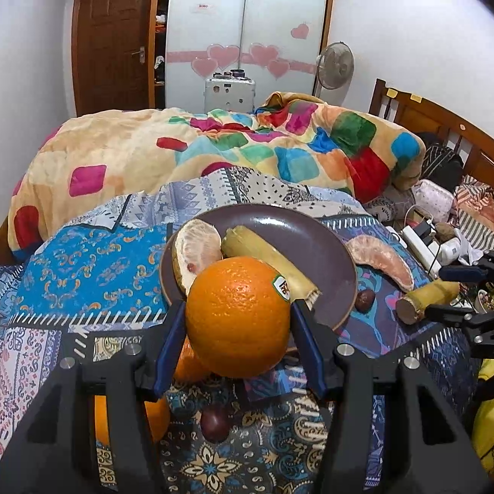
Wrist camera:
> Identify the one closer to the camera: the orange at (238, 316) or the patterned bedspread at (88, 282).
The closer one is the orange.
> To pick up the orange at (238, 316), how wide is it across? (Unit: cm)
It's about 4.8 cm across.
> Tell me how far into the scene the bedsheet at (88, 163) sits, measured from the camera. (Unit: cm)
Maybe 44.7 cm.
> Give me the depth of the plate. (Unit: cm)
The camera is 26.0 cm from the plate.
